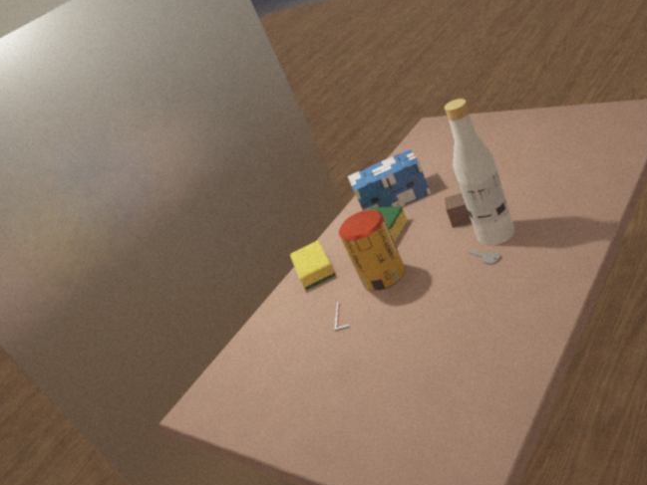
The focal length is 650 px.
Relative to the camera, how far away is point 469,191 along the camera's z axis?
953mm

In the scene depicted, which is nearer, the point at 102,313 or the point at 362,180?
the point at 362,180

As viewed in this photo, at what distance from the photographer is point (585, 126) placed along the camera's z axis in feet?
3.83

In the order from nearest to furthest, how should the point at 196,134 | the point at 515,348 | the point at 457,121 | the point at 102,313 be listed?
the point at 515,348, the point at 457,121, the point at 102,313, the point at 196,134

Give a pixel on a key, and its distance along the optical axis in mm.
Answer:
(487, 257), 973 mm

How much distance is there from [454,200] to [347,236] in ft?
0.70

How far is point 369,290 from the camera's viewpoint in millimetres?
1033

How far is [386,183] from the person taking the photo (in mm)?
1170

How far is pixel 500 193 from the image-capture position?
3.148 feet

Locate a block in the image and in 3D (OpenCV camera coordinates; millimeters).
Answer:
[457,210], at (219, -52, 1058)

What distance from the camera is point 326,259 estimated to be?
110.1cm

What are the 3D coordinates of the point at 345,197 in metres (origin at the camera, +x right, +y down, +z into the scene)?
(0.101, -0.205, 2.974)

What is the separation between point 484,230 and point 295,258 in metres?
0.34

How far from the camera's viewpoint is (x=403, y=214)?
1.14 metres

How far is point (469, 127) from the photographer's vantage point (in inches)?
35.79

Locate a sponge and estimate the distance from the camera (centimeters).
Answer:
[312, 265], 110.4 centimeters

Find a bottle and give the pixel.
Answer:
(479, 179)

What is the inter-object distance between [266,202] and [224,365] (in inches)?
26.08

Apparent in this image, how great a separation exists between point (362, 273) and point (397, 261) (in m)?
0.06

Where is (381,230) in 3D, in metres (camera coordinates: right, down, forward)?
(0.087, -0.018, 0.971)

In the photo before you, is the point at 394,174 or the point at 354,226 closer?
the point at 354,226
